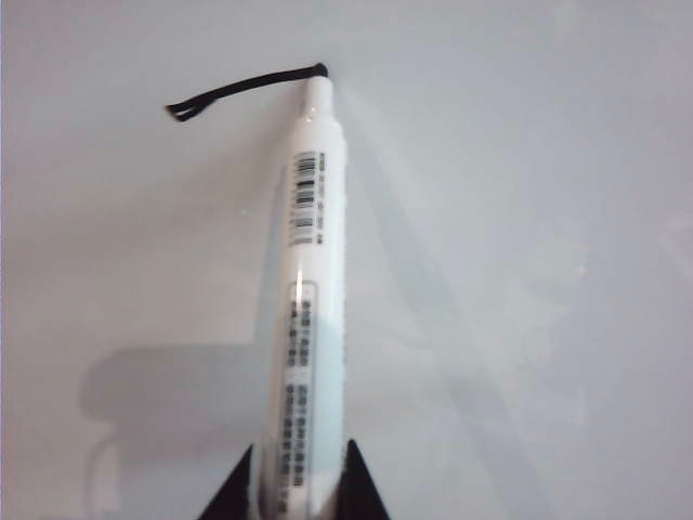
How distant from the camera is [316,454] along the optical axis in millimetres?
91

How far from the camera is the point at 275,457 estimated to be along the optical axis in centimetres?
9.0

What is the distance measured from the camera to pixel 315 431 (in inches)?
3.72
